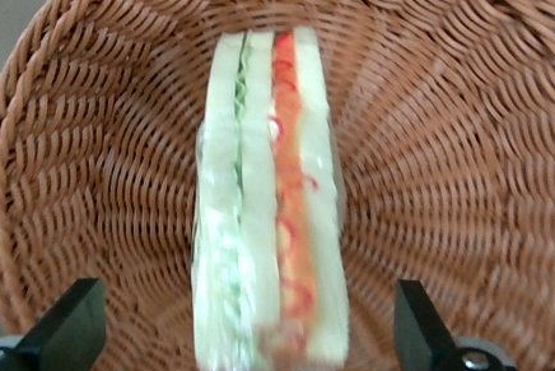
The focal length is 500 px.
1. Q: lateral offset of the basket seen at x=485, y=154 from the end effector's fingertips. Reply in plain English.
Seen from the wrist camera, the basket seen at x=485, y=154 is offset from the fingertips by 11 cm to the right.
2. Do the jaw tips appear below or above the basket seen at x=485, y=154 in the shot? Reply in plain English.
In the shot, the jaw tips are below the basket seen at x=485, y=154.
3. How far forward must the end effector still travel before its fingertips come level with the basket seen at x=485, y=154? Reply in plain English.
In the pointing direction, the distance still to close between the jaws and the basket seen at x=485, y=154 is 9 cm.
